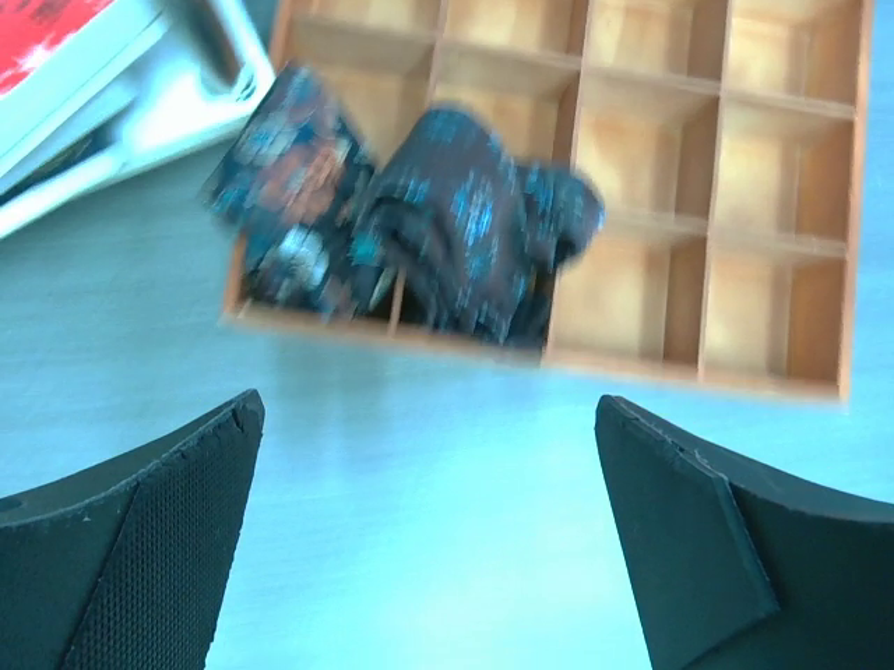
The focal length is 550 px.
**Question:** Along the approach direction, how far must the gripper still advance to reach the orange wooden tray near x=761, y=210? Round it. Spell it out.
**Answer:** Eight inches.

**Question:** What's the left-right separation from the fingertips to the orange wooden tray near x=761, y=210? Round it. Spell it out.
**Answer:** Right: eight inches.

